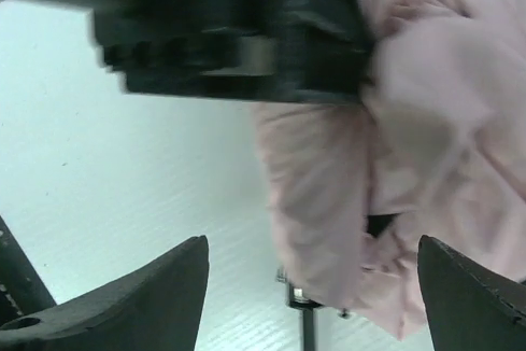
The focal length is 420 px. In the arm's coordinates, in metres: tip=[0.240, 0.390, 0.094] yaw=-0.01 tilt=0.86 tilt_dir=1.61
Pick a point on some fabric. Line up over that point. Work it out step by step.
Fabric: at (500, 130)
Spot straight below the gripper: (318, 234)
Offset right in the picture: about 0.087 m
Offset up in the picture: about 0.047 m
Picture right, in the arm's axes = (cos(yaw), sin(yaw)) = (cos(-0.01), sin(-0.01)) = (1.000, -0.010)
Picture up, in the arm's axes = (-sin(yaw), cos(yaw)) = (0.010, 1.000)
Move = offset right * picture right + offset up * picture up = 0.087 * (1.000, -0.010) + 0.047 * (0.010, 1.000) = (0.087, 0.046) m
New position = tip + move = (0.240, 0.390) + (0.087, 0.046) = (0.327, 0.436) m
Length of the move = sqrt(0.087^2 + 0.046^2) = 0.098 m
Lined up before the move (within 0.02 m)? 0.098 >= 0.02, so no
